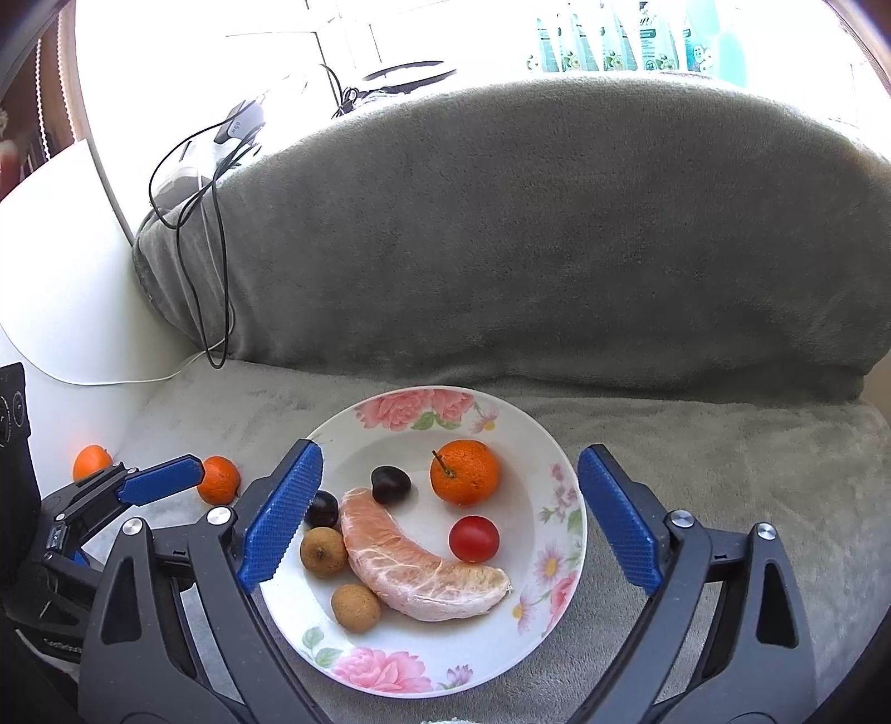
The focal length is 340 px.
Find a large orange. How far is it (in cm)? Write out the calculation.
Location: (465, 471)
Endpoints: (430, 472), (500, 472)
Size in pixels = 500 - 430 = 70 px
Physical size ≈ 3.6 cm
Distance from the camera = focal length * physical size / size in pixels = 340 * 3.6 / 70 = 17.5 cm
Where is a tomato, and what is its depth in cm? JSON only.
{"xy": [474, 539], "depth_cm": 14.7}
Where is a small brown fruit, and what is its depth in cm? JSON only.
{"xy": [323, 551], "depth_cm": 14.5}
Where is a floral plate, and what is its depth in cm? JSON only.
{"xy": [385, 436], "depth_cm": 21.2}
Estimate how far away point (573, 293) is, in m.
0.193
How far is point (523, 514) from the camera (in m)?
0.158
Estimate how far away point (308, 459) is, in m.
0.100
